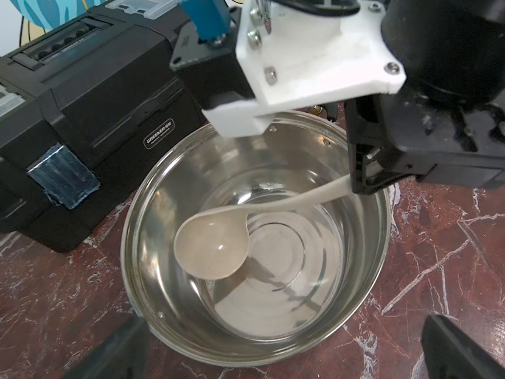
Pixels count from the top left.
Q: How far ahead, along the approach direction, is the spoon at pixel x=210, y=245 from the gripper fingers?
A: Something like 0.195 m.
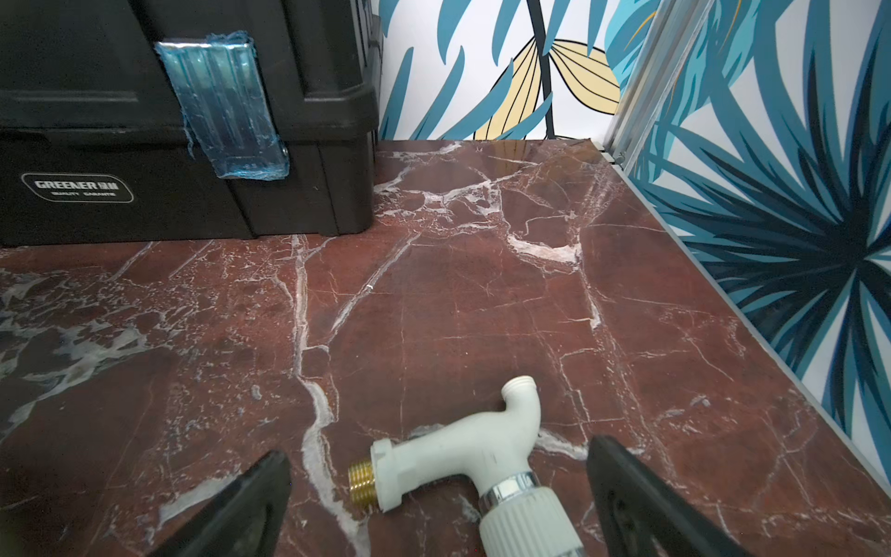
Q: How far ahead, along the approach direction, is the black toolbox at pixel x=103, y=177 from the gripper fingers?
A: Something like 0.150 m.
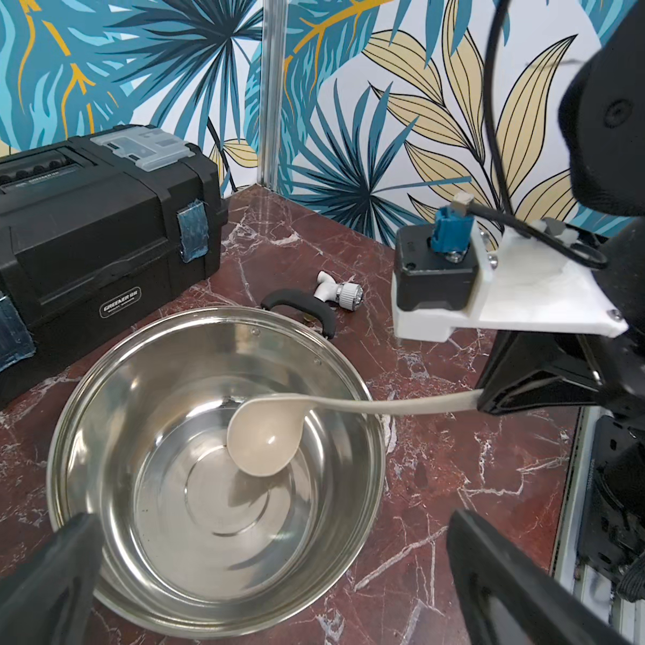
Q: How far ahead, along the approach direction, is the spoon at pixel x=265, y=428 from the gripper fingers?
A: Something like 0.217 m.
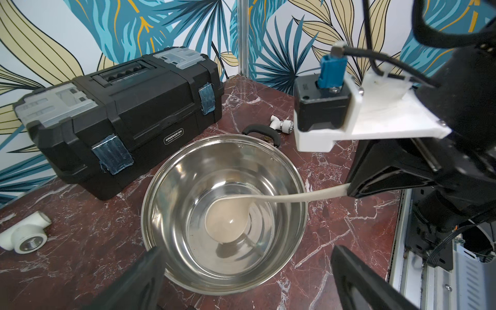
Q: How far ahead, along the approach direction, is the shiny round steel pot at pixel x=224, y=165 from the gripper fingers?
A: Something like 0.283 m.
